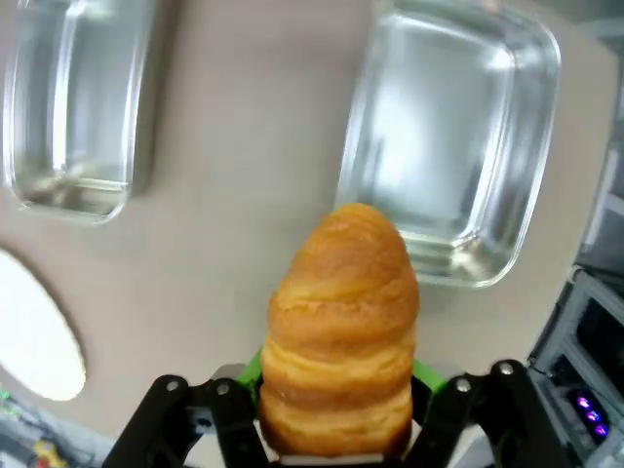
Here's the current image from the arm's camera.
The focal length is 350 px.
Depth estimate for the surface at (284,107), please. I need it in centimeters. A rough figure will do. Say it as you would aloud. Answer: Twenty-four centimetres.
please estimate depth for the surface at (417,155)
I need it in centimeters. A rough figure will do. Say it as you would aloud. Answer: Twenty-four centimetres.
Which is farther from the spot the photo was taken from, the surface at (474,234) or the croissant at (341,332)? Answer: The surface at (474,234).
